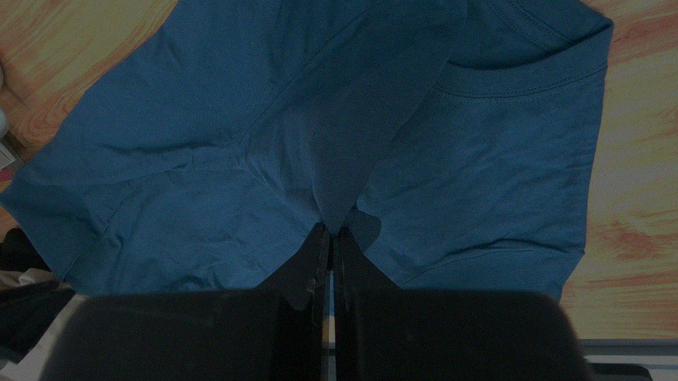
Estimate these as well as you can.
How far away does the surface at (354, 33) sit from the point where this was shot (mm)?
219 mm

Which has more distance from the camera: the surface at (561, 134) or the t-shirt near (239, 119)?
The t-shirt near (239, 119)

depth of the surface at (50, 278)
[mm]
480 mm

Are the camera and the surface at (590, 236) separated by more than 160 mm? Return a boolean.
True

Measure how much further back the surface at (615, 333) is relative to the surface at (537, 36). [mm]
101 mm

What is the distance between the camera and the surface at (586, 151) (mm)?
215 mm

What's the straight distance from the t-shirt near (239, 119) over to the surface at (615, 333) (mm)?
370 mm

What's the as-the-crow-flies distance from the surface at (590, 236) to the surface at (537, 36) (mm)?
153 mm

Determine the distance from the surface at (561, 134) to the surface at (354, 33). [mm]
146 mm

